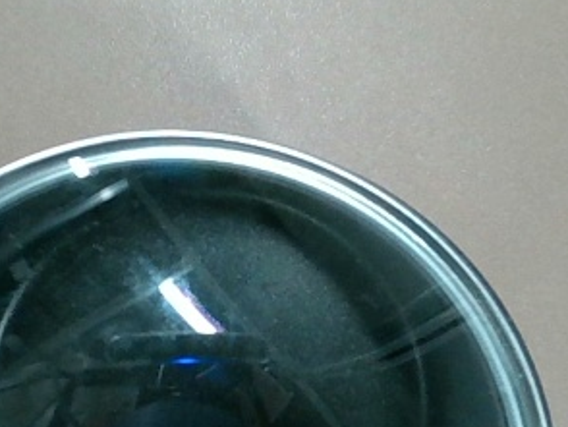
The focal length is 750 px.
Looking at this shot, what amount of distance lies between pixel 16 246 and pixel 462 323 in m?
0.103

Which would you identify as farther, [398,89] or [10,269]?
[398,89]

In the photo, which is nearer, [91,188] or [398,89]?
[91,188]

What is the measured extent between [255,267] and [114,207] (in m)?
0.037

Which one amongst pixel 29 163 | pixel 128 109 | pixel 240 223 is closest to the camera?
pixel 29 163

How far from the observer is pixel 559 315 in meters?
0.258

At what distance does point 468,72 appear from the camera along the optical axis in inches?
10.03

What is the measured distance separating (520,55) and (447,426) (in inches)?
5.26

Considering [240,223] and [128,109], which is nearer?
[240,223]

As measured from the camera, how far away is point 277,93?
9.85 inches

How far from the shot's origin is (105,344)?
17.4 centimetres

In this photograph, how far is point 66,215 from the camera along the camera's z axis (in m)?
0.169

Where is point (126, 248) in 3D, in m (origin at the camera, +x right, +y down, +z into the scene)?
(-0.038, 0.008, 0.176)

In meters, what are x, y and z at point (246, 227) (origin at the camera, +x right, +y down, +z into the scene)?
(-0.009, 0.003, 0.183)

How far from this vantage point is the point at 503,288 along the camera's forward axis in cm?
25.7

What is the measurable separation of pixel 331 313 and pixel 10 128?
129 mm

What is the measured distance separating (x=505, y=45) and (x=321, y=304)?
0.398 ft

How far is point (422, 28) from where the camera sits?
0.253 meters

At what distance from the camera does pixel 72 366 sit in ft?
0.564

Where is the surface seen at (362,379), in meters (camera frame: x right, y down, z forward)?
(0.019, 0.041, 0.185)

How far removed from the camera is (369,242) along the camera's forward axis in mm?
173

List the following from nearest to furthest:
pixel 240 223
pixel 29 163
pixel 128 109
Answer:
pixel 29 163
pixel 240 223
pixel 128 109

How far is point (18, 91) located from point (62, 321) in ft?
0.336
